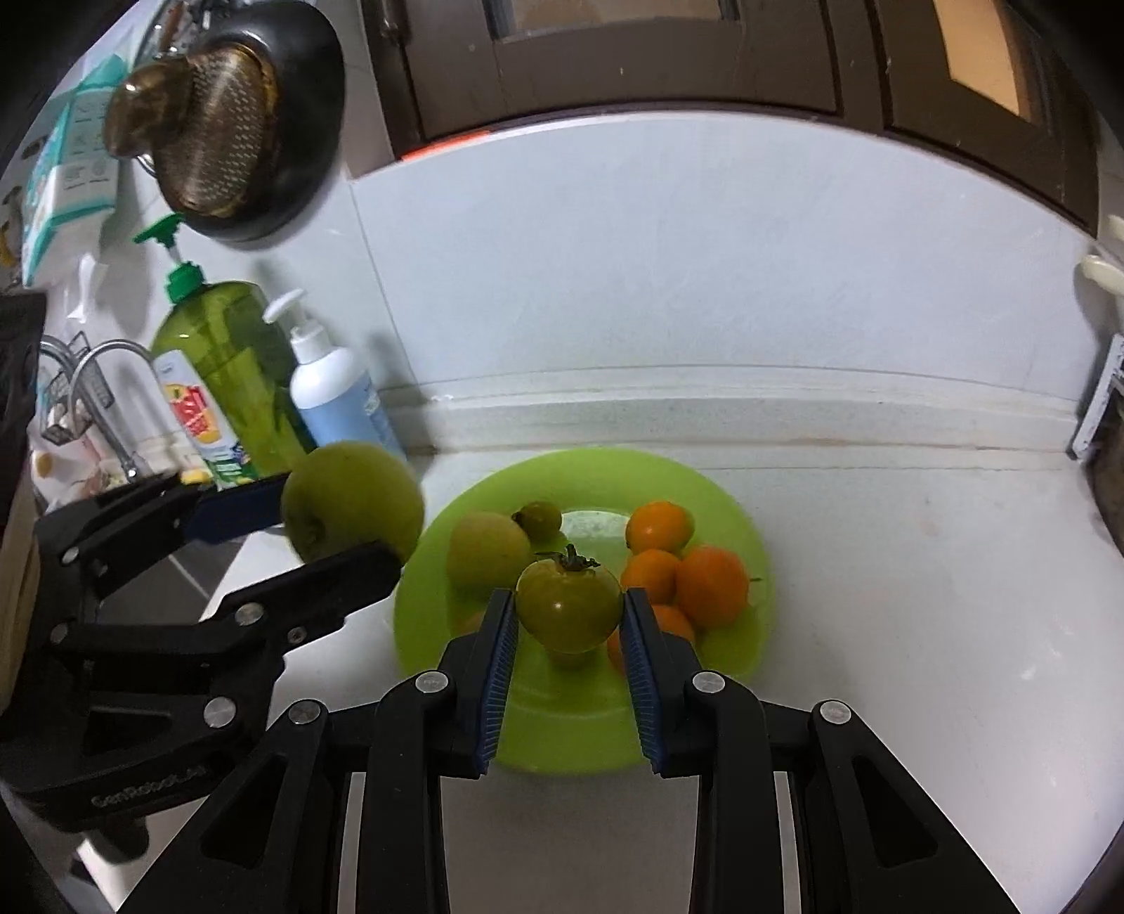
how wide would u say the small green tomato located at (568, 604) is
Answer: About 3.0 centimetres.
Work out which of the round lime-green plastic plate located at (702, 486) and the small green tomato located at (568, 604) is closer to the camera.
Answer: The small green tomato.
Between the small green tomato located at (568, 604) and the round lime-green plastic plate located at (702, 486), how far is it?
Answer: About 19.4 centimetres.
